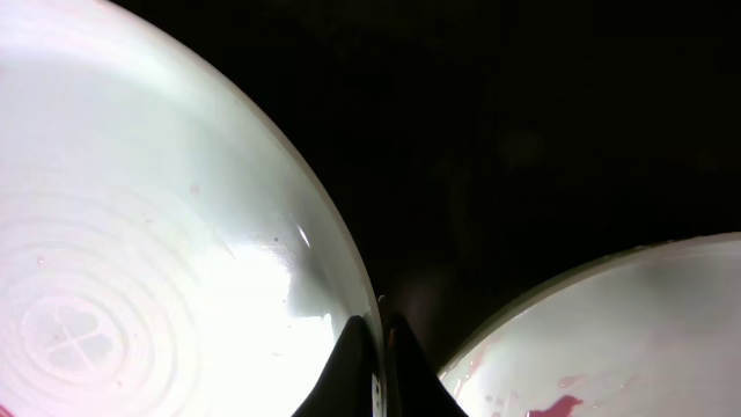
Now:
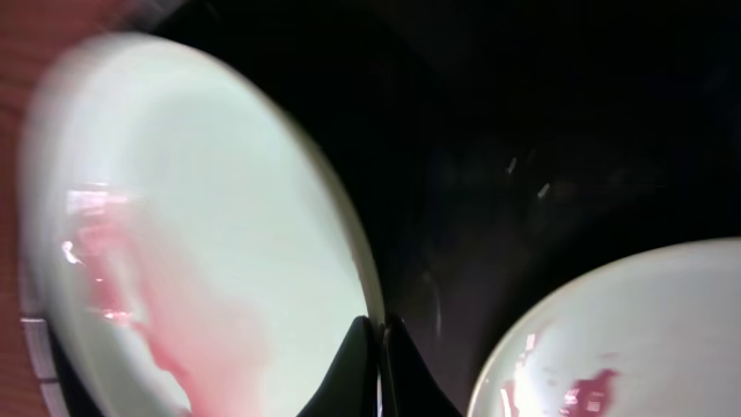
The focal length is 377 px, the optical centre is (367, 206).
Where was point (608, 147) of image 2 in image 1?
[588, 97]
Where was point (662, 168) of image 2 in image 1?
[655, 130]
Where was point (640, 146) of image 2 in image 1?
[630, 97]
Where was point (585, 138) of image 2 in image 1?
[558, 82]
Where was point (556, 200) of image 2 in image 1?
[513, 175]
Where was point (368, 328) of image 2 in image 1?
on the gripper
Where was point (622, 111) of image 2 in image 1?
[611, 43]
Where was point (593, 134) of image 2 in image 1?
[569, 77]
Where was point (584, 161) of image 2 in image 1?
[554, 117]
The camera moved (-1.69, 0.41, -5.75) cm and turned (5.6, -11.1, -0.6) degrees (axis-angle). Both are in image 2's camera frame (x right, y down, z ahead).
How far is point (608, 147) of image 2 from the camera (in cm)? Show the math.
Same point in image 1: (588, 97)
Lens distortion: small
Without the rotation = (588, 97) rotated by (-5.6, 11.1, 0.6) degrees = (694, 126)
Shift in x = 694 − 608 = 86 px
Pixels from centre = 694 − 367 = 327 px
Depth = (focal length × move right − pixels from centre × move ahead) / shift = (377 × (-1.69) − 327 × (-5.75)) / 86 = (-637.13 − (-1880.25)) / 86 = 1243.12 / 86 = 14.5 cm
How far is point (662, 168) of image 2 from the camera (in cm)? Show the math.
Same point in image 1: (655, 130)
Lens distortion: small
Without the rotation = (655, 130) rotated by (-5.6, 11.1, 0.6) degrees = (787, 161)
Shift in x = 787 − 662 = 125 px
Pixels from centre = 787 − 367 = 420 px
Depth = (focal length × move right − pixels from centre × move ahead) / shift = (377 × (-1.69) − 420 × (-5.75)) / 125 = (-637.13 − (-2415)) / 125 = 1777.87 / 125 = 14.2 cm
